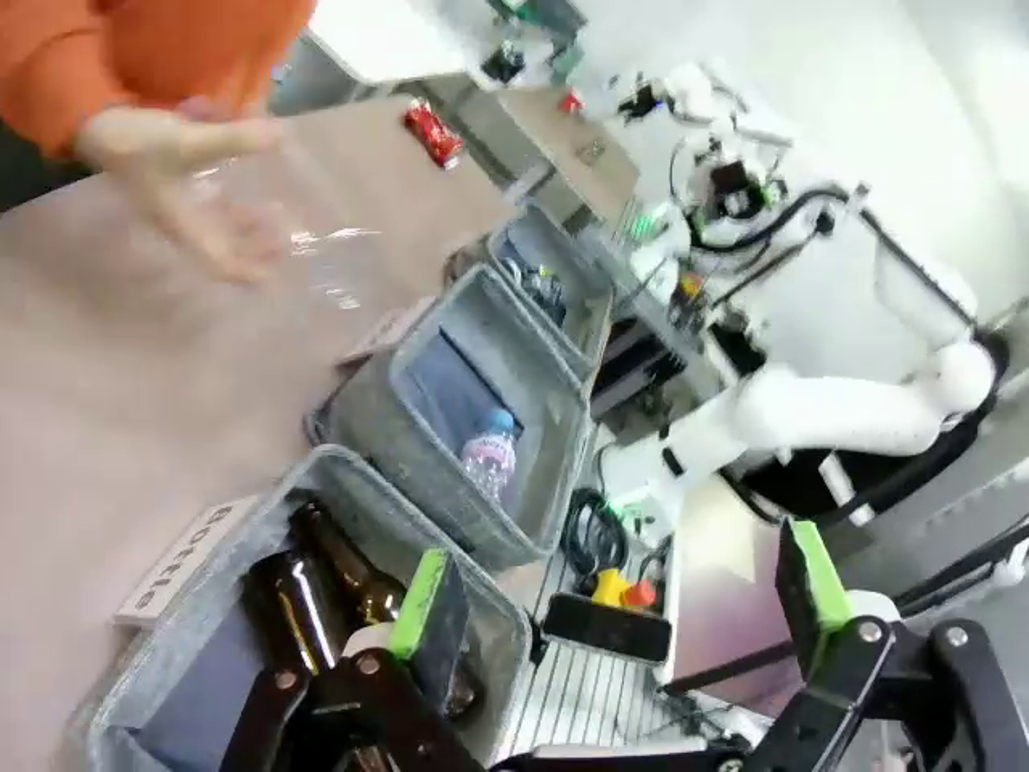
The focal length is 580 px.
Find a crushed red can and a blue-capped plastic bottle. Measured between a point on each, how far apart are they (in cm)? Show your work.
Crushed red can: pixel (444, 145), depth ≈ 90.6 cm
Blue-capped plastic bottle: pixel (487, 457), depth ≈ 56.3 cm
Gap in the image plane ≈ 48.4 cm
Depth gap = 90.6 − 56.3 = 34.3 cm
Distance = √(gap in the image plane² + depth gap²) = √(48.4² + 34.3²) = 59.3 cm
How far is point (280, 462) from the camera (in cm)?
44.8
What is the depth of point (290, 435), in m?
0.466
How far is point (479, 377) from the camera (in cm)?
69.4
